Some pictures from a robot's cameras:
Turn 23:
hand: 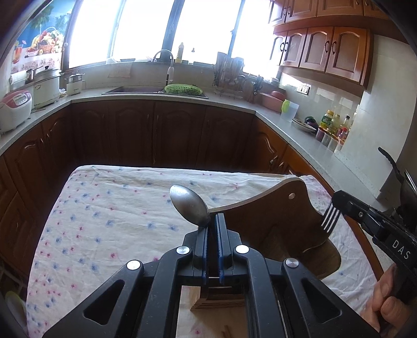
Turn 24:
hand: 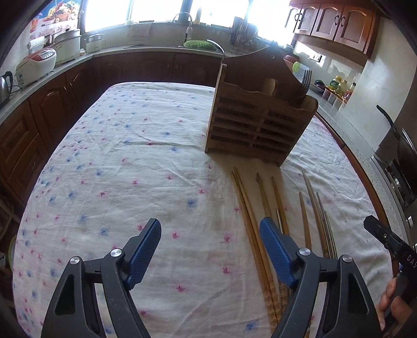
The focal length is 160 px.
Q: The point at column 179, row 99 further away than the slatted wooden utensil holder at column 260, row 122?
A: yes
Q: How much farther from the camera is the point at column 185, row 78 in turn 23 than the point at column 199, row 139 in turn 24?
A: 978 mm
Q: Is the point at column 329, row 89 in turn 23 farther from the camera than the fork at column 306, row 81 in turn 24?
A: yes
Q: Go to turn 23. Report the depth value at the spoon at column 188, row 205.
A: 101 mm
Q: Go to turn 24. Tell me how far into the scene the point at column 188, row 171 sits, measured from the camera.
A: 221 mm
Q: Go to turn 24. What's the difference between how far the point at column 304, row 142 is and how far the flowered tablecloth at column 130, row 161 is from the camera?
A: 154 mm
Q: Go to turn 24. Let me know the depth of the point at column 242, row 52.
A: 1164 mm
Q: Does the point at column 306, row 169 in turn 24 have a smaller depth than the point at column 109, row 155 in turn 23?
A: yes
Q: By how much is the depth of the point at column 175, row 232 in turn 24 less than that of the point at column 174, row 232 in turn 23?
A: 79 mm
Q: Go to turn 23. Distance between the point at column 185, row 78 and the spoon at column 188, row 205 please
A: 1492 mm
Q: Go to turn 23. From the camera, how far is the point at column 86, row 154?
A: 984 mm
